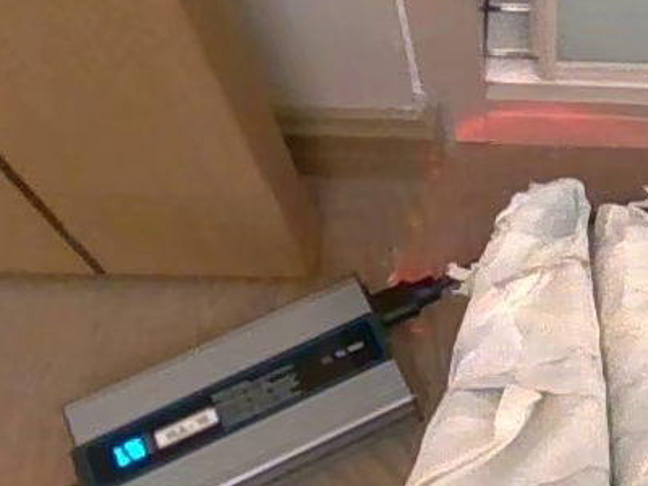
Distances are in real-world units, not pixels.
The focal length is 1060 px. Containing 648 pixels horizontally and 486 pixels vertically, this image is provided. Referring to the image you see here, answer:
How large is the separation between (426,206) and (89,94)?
12.45 inches

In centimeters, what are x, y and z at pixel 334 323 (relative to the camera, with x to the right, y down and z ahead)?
(0.9, 5.6, 74.8)

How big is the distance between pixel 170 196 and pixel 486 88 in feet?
0.838

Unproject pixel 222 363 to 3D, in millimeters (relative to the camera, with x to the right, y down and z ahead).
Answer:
(-68, 84, 750)

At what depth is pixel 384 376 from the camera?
2.371 feet

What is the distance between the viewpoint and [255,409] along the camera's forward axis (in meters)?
0.730

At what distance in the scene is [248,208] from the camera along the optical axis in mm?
708

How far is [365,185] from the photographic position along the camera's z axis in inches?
33.56

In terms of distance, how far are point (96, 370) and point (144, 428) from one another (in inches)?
4.21

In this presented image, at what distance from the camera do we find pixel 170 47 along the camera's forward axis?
551mm

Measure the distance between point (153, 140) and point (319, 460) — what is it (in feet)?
0.817

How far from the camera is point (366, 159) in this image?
33.21 inches

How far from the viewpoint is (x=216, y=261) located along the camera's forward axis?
791 millimetres

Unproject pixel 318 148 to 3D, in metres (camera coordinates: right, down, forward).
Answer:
(-0.002, -0.075, 0.843)

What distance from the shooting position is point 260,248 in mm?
767

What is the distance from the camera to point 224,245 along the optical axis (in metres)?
0.765
